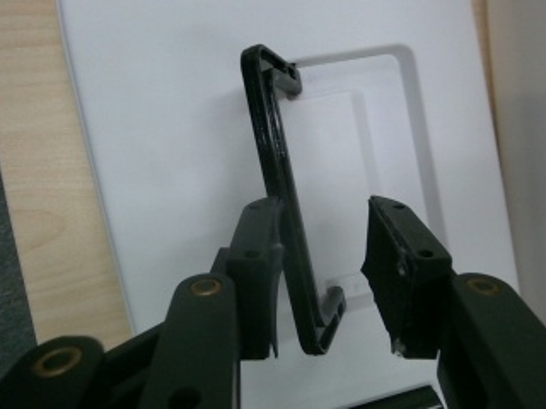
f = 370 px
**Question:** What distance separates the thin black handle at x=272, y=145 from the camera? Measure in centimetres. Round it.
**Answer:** 11

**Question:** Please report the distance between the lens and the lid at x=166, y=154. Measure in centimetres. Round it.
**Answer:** 17

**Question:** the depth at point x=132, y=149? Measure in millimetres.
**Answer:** 165

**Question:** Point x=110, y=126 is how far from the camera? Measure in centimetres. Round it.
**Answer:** 16

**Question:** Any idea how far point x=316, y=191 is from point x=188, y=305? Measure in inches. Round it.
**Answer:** 4

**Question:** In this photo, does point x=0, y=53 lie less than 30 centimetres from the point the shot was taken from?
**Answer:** Yes

